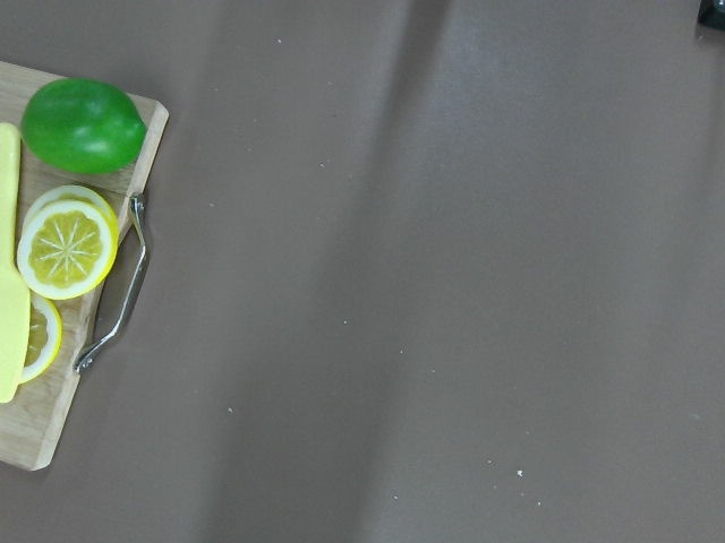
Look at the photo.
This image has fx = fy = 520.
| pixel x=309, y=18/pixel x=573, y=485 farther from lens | pixel x=309, y=18 |
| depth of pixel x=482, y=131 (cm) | 34.0 |
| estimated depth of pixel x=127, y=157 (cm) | 30.9 |
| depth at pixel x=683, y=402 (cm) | 31.2 |
